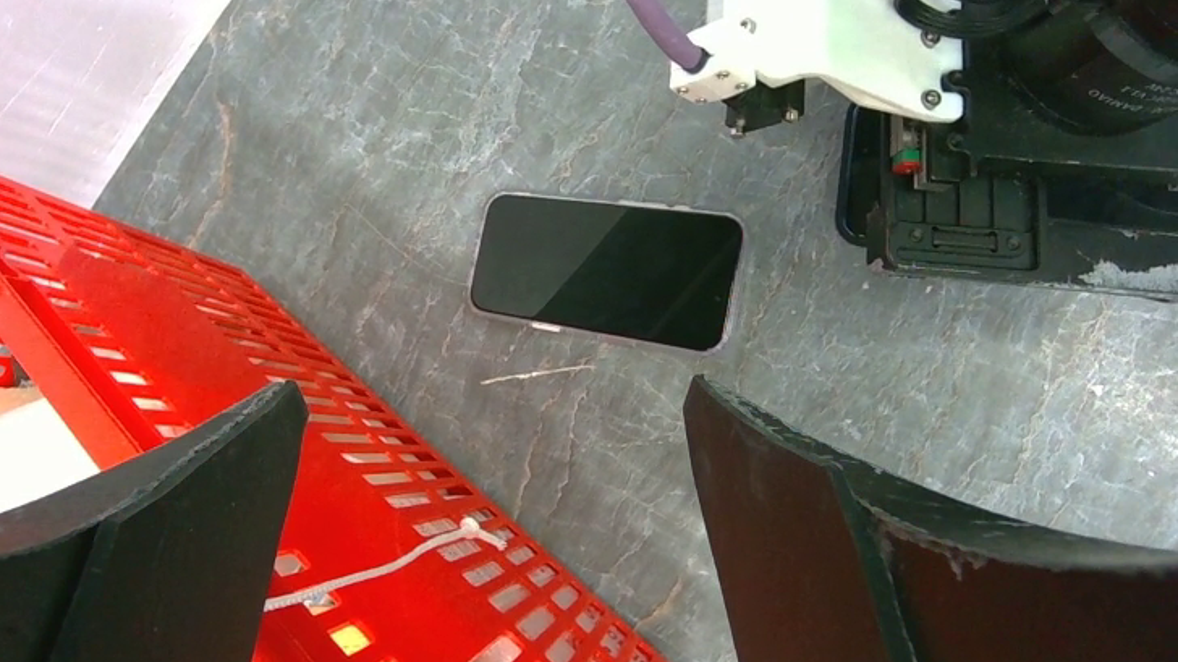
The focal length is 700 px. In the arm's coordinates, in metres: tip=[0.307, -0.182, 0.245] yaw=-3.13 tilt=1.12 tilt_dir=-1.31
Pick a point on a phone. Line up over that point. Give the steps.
Phone: at (609, 267)
Where the gripper would land: (705, 417)
Error right in the image ≈ -0.045 m
Error up in the image ≈ 0.080 m
Image right, in the arm's axes = (cos(yaw), sin(yaw)) = (cos(-3.13), sin(-3.13)) = (-1.000, -0.012)
Image up, in the arm's axes = (-sin(yaw), cos(yaw)) = (0.012, -1.000)
Move = error right · image right + error up · image up = -0.045 · (-1.000, -0.012) + 0.080 · (0.012, -1.000) = (0.046, -0.079) m
New position = tip + move = (0.307, -0.182) + (0.046, -0.079) = (0.353, -0.261) m
Distance to move = √(0.046² + (-0.079)²) = 0.091 m
Lined up before the move (within 0.02 m)? 0.091 ≥ 0.02, so no
